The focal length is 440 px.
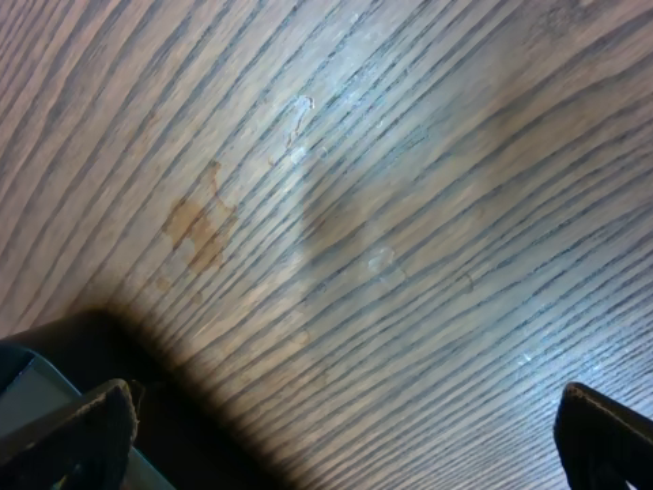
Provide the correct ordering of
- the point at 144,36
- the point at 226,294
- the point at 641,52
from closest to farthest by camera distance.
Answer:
the point at 641,52
the point at 144,36
the point at 226,294

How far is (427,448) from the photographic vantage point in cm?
19.0

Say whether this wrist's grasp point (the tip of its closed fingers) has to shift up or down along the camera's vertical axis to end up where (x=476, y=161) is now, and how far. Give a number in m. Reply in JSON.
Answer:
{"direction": "up", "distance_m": 0.063}

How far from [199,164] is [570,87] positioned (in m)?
0.135

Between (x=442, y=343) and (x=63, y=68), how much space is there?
7.29 inches

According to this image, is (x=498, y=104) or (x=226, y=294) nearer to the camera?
(x=498, y=104)

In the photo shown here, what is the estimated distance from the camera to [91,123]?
0.180m

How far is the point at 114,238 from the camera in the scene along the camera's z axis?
19.4cm

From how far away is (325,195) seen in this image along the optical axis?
0.547 ft

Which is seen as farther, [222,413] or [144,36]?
[222,413]

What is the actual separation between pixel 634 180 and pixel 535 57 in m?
0.052

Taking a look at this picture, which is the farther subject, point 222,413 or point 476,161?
point 222,413

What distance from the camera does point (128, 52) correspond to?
0.168 m

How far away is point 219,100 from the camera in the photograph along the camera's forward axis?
16.6cm

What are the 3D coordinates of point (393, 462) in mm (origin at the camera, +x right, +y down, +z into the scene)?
(30, 97, 196)

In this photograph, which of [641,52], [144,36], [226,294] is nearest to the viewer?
[641,52]

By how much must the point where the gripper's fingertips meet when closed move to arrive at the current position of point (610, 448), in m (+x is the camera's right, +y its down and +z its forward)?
(0.046, 0.001, -0.020)

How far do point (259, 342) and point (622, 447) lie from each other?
145mm

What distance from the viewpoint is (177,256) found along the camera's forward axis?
19.0 cm

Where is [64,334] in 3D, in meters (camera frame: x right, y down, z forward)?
(-0.106, 0.036, 0.183)

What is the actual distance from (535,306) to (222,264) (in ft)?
0.408

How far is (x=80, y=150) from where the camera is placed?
185 millimetres

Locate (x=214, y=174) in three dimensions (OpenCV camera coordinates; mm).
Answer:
(-44, -27, 175)

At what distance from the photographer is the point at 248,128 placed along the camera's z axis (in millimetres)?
166

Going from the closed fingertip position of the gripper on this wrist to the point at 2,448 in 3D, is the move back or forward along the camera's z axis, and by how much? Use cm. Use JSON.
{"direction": "back", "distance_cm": 2.9}

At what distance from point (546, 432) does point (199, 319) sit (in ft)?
0.502

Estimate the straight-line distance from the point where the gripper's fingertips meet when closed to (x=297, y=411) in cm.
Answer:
11.3
